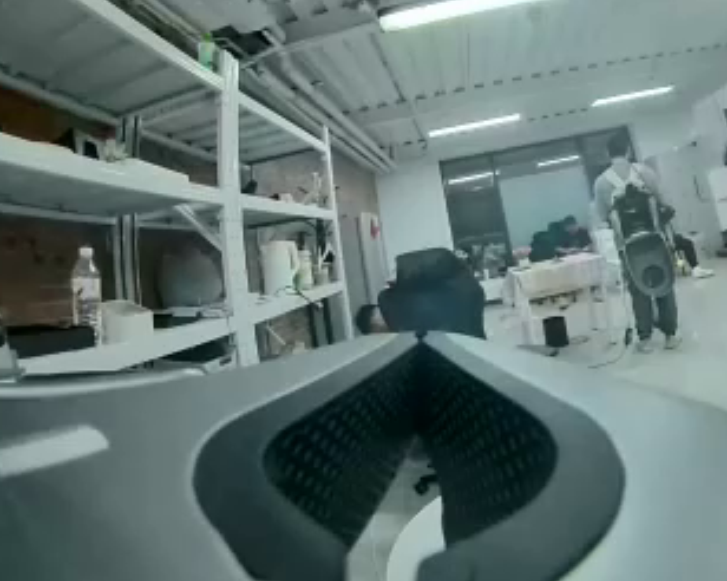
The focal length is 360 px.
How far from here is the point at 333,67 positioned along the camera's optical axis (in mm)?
2722

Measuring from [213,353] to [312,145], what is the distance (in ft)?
3.786

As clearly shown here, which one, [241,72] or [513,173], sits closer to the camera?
[241,72]

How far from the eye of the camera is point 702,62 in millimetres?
2344

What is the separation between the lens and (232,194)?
3.828 feet

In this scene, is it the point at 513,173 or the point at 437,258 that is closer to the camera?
the point at 437,258

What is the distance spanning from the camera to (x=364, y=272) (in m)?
2.790

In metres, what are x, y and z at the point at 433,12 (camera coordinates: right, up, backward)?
(0.348, 1.486, -1.502)

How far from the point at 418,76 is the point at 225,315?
9.825 ft

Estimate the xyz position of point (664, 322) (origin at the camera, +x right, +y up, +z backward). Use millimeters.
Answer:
(2145, -400, -2161)

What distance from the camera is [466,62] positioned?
108.36 inches

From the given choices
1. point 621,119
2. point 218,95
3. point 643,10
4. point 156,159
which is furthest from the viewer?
point 621,119

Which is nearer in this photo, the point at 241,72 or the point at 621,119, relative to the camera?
the point at 241,72

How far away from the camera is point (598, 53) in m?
2.546

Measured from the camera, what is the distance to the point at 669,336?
216.2cm

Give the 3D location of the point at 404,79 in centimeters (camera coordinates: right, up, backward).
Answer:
(36.9, 205.3, -305.1)

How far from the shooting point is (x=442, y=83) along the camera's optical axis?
320.1cm

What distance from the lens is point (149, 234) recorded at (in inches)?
58.59

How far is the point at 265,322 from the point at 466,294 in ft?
4.142

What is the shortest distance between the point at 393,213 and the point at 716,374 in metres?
4.254

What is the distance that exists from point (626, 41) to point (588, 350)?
3018 mm

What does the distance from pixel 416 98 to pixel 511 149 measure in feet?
5.885

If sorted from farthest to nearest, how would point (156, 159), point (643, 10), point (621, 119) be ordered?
point (621, 119), point (643, 10), point (156, 159)
